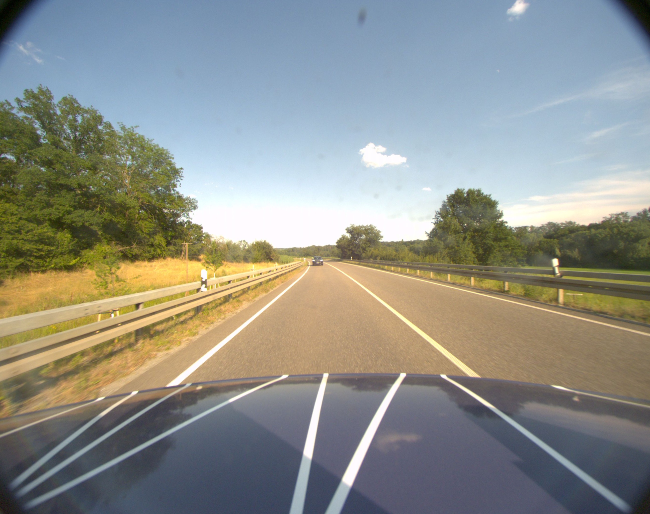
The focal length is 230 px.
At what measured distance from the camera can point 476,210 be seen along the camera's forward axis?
46.2 metres

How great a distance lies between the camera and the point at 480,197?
49.4 meters

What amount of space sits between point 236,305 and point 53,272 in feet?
99.0

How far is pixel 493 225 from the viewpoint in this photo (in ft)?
149

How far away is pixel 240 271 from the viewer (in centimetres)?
3934

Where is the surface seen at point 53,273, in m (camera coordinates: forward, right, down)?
(23.99, -28.63, 1.48)

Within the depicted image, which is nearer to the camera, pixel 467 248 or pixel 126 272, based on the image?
pixel 126 272

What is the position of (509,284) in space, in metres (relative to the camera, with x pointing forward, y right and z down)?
(8.14, 6.52, 0.90)

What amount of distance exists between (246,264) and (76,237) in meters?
31.1

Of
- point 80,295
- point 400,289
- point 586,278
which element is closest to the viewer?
point 586,278

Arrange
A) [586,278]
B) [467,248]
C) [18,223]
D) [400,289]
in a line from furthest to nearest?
[467,248], [18,223], [400,289], [586,278]

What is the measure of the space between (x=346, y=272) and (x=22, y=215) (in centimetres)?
3375

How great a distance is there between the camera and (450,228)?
35118 mm

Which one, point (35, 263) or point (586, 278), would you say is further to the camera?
point (35, 263)

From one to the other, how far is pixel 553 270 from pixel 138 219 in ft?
160

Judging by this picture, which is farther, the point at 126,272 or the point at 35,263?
the point at 126,272

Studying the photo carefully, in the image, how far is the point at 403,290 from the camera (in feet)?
33.6

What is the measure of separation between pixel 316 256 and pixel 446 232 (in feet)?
69.9

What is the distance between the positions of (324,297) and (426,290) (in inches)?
180

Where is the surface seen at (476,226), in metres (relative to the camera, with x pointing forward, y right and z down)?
(46.67, 30.78, -6.85)

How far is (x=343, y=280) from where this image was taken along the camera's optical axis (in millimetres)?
15038

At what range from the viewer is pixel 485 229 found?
45.2m

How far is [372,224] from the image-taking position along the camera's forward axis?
54.3 meters
